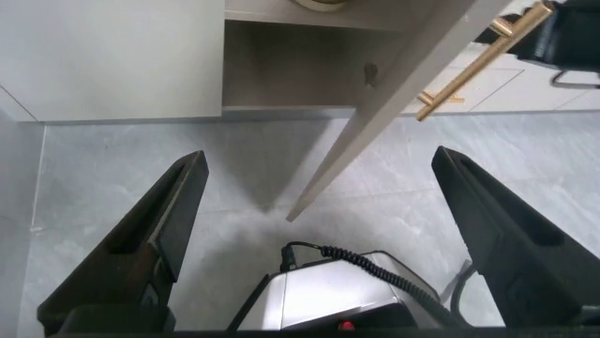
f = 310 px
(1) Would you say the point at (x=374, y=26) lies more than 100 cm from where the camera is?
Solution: No
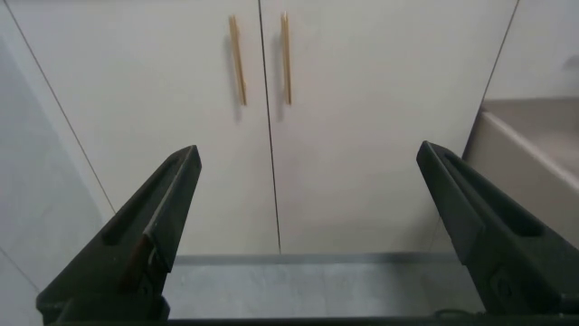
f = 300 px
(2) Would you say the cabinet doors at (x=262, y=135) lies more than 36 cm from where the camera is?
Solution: Yes
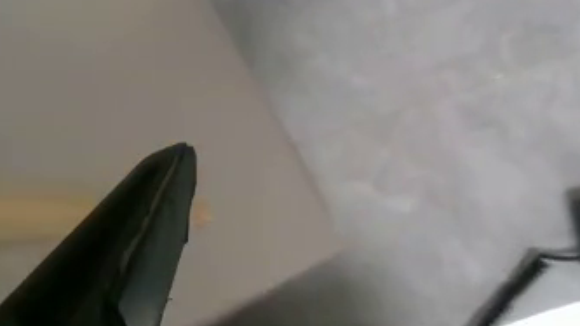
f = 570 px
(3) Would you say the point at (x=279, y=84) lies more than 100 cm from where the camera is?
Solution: No
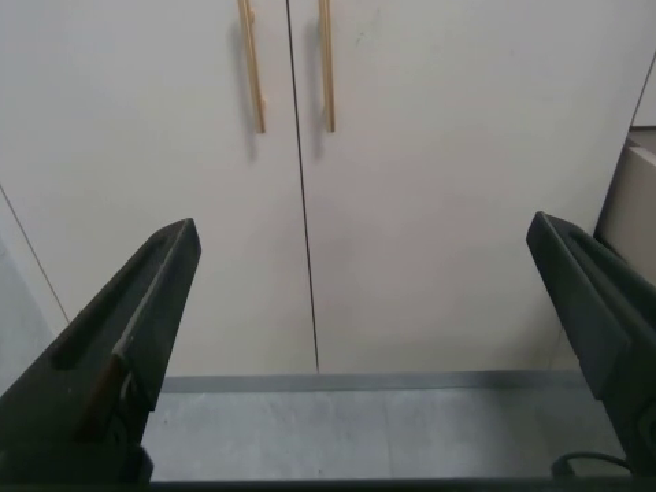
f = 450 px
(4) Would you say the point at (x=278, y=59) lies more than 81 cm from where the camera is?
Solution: No
